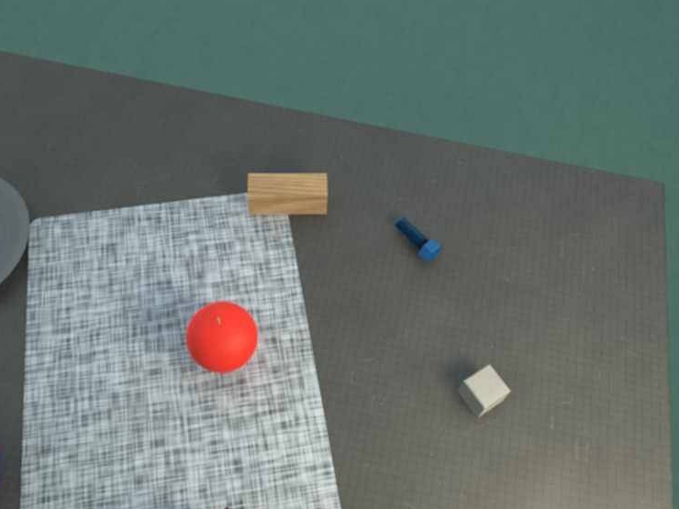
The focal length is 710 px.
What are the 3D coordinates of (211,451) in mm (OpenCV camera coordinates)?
(-126, 195, 707)

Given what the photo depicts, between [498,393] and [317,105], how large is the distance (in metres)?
1.50

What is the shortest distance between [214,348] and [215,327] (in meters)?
0.02

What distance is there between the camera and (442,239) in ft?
2.77

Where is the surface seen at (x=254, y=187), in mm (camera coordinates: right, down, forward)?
(-98, -77, 822)

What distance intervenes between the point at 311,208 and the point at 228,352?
0.720 ft

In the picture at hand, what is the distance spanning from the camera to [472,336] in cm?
78.5

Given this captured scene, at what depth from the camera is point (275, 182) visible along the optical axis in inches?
32.55

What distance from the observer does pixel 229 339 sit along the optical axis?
699 mm

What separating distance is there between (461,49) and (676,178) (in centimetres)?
74.9

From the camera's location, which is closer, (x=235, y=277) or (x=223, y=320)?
(x=223, y=320)

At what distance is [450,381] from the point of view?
75.8 cm

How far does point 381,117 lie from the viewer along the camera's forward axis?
2079mm

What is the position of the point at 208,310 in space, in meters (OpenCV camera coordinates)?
(-0.131, 0.056, 0.714)

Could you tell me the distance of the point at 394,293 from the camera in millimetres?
807

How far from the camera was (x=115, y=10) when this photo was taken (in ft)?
7.34

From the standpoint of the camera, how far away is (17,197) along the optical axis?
0.82m

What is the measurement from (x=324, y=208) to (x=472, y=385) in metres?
0.27

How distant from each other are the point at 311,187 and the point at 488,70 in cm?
153.7
